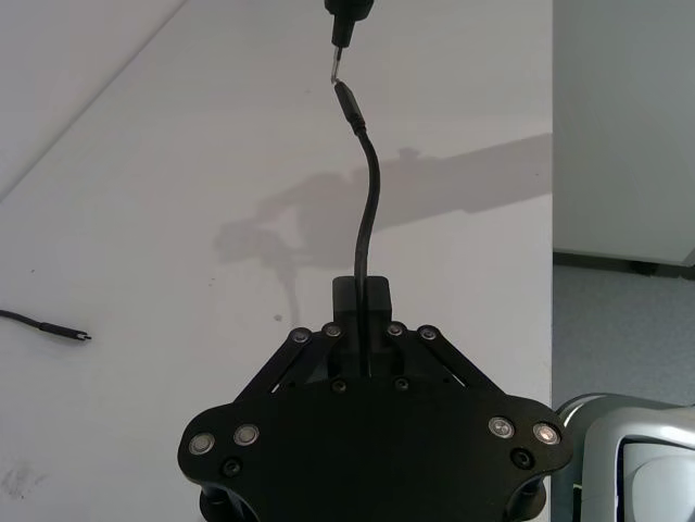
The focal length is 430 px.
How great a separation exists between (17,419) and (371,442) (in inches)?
10.57

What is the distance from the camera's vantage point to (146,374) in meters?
0.266

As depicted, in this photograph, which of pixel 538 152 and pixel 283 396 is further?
pixel 538 152

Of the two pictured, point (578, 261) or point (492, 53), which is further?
point (578, 261)

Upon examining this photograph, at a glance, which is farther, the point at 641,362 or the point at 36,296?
the point at 641,362

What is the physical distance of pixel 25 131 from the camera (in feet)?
1.298

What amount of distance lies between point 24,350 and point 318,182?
239 mm

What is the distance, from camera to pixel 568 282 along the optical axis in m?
1.033

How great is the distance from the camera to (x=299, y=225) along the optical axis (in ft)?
1.071

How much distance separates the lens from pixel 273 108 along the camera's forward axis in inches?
16.47

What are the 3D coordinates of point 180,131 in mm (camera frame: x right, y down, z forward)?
(-158, -126, 407)

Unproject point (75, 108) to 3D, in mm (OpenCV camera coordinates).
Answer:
(-285, -162, 445)

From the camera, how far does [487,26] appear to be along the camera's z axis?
0.467 metres

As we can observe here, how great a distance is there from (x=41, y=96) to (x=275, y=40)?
25.1 centimetres

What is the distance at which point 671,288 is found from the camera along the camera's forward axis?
1000mm

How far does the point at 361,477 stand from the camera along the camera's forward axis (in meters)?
0.088

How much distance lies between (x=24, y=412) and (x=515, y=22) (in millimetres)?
561
